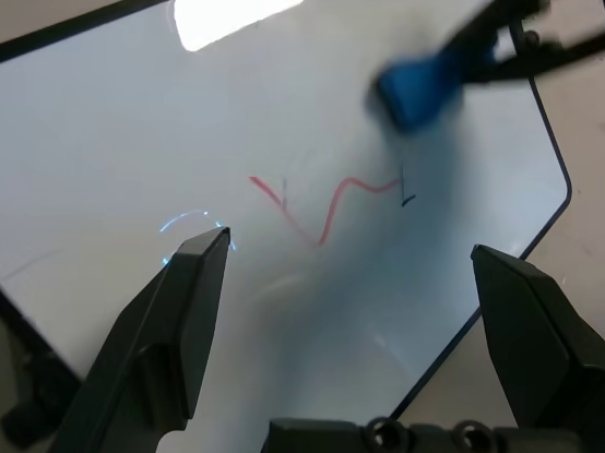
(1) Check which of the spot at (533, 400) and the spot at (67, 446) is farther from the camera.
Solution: In this photo, of the spot at (533, 400) and the spot at (67, 446), the more distant one is the spot at (533, 400).
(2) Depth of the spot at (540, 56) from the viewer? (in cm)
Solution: The z-distance from the camera to the spot at (540, 56) is 19.1 centimetres.
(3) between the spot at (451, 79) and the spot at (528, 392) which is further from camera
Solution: Of the spot at (451, 79) and the spot at (528, 392), the more distant from the viewpoint is the spot at (451, 79).
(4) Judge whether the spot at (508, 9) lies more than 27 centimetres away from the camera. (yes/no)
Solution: No.
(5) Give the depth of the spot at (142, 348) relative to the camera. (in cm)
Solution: The z-distance from the camera to the spot at (142, 348) is 7.5 centimetres.
